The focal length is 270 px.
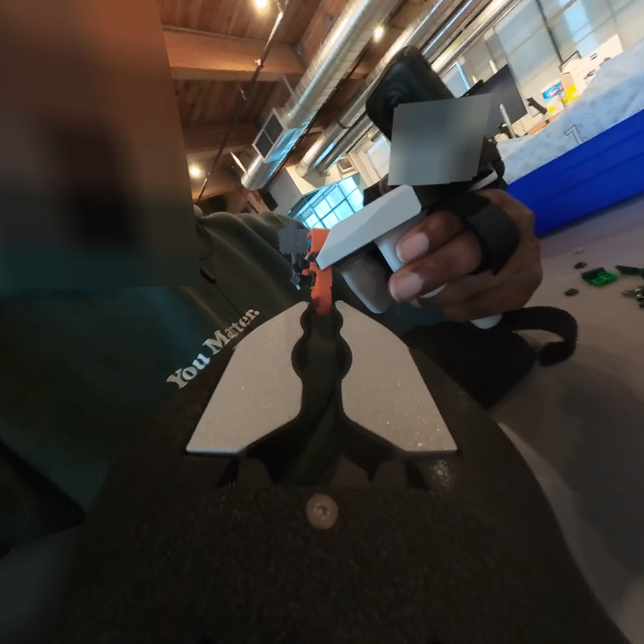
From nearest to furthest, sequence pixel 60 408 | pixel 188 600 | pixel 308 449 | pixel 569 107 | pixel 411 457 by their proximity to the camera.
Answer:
pixel 188 600, pixel 411 457, pixel 60 408, pixel 308 449, pixel 569 107

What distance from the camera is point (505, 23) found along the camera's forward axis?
4.784 m

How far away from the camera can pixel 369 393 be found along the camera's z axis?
0.078 metres

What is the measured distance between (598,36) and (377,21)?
4.374m

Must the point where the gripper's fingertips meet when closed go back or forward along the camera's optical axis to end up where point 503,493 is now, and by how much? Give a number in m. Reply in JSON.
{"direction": "back", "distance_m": 0.089}

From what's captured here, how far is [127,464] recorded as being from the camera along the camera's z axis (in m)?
0.061

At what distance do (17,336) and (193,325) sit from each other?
0.408 feet

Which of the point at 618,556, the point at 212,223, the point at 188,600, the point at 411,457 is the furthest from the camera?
the point at 212,223

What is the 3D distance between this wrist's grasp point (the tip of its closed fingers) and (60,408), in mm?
214

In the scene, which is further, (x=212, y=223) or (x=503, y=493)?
(x=212, y=223)

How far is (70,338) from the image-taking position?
22.4 centimetres

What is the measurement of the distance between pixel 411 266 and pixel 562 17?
776.5 centimetres

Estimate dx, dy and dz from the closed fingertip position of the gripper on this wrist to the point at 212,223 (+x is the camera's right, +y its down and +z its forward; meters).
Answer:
(-0.149, -0.124, 0.221)

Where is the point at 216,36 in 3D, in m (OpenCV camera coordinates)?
(-1.107, -2.988, 2.827)

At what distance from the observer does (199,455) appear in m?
0.063

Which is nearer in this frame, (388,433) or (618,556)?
(388,433)

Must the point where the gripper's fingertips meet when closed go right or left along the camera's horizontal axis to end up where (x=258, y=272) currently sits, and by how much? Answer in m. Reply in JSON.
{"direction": "left", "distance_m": 0.082}

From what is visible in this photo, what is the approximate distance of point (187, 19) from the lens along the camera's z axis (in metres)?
2.546

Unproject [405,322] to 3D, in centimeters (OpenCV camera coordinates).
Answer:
(12.3, 0.1, 40.1)

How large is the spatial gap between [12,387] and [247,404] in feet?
0.777

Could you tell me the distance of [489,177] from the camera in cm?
16.8

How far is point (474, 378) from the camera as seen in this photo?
0.787 feet

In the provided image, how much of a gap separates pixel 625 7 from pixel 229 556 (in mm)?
7897

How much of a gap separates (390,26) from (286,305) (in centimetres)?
565.9

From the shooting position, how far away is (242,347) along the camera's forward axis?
0.313ft

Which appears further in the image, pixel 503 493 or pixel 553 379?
pixel 553 379

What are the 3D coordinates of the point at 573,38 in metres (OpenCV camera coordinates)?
(4.212, -4.757, 4.532)
